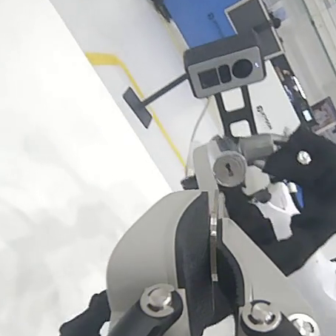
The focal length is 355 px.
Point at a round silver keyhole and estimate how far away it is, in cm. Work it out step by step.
Pixel: (228, 169)
Edge pixels: (231, 151), (231, 187)
Size in the image = 187 - 151 = 36 px
Real size: about 2.1 cm
Depth = focal length * real size / size in the image = 355 * 2.1 / 36 = 20.7 cm
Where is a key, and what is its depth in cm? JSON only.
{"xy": [212, 240], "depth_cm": 13.0}
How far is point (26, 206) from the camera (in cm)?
39.1
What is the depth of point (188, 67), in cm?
29.7
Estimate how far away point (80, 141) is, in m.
0.539
